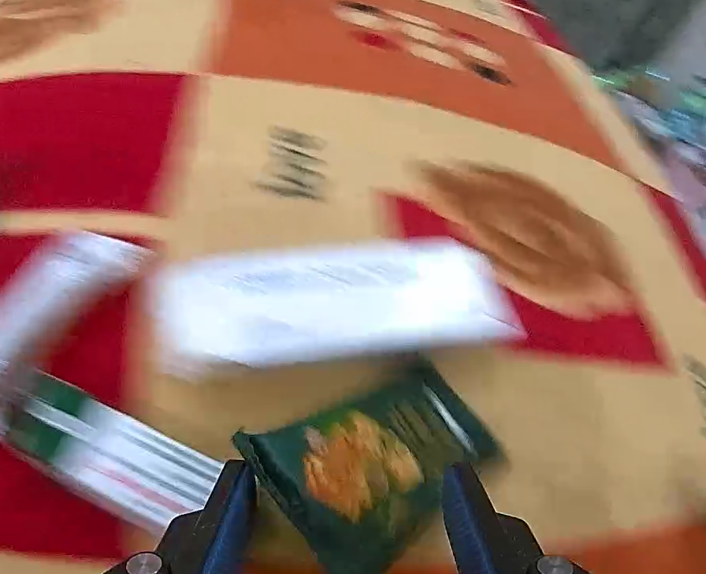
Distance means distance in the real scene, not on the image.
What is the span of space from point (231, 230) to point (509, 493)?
6.01 inches

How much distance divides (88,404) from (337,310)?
86 millimetres

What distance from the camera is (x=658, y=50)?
1.852m

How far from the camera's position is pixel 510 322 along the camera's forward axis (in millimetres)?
212

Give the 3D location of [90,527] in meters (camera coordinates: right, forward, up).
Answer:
(-0.079, 0.116, -0.069)

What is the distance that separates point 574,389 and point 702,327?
154 millimetres

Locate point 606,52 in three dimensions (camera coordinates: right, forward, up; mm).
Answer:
(1221, 1960, 1199)

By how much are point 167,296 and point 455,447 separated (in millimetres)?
108

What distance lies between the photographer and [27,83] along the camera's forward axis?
231 millimetres

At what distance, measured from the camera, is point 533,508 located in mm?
160

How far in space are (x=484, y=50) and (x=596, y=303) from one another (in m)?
0.294

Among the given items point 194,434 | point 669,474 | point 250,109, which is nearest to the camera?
point 194,434

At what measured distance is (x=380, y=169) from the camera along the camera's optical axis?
0.252 meters

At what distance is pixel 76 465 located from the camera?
0.361ft

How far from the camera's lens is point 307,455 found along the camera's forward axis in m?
0.128

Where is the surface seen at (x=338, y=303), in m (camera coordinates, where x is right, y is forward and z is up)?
(-0.005, 0.167, -0.005)

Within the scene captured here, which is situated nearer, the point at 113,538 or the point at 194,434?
the point at 113,538

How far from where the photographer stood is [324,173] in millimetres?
237

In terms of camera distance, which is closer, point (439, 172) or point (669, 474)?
point (669, 474)

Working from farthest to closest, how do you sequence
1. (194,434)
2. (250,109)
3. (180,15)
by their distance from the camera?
(180,15) > (250,109) > (194,434)

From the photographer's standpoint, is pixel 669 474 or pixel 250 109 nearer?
pixel 669 474

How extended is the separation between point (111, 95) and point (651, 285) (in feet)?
1.125

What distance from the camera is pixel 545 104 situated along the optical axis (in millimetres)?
380
